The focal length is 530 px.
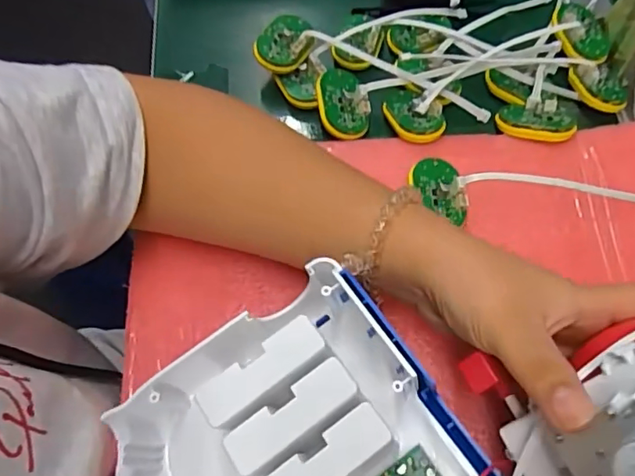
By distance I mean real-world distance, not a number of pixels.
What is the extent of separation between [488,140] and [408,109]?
0.061m

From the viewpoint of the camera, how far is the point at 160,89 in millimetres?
312

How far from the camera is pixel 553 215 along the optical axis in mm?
326

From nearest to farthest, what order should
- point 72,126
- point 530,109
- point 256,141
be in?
point 72,126
point 256,141
point 530,109

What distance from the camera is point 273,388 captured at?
0.224 m

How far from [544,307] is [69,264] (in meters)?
0.265

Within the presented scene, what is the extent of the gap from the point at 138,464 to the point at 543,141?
1.040 feet

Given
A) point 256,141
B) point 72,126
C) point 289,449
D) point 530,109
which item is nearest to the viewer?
point 289,449

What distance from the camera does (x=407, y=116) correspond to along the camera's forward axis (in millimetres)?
370

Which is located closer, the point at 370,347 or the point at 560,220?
the point at 370,347

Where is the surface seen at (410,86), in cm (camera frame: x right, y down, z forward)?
(6.9, -10.9, 38.3)

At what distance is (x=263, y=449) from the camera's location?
0.702ft

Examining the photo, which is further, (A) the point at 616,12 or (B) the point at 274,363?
(A) the point at 616,12

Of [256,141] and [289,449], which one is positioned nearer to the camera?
[289,449]

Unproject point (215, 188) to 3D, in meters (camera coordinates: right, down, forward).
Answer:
(-0.058, -0.028, 0.317)

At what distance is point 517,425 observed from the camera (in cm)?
21.8

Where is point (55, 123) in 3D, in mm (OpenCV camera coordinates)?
(-118, -52, 255)

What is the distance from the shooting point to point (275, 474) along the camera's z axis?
0.209m

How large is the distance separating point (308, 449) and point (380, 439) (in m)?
0.029

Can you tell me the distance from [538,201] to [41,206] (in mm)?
271

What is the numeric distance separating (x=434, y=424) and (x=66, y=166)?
0.216 metres

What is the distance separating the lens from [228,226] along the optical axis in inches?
12.50

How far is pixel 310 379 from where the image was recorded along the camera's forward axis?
0.222 meters
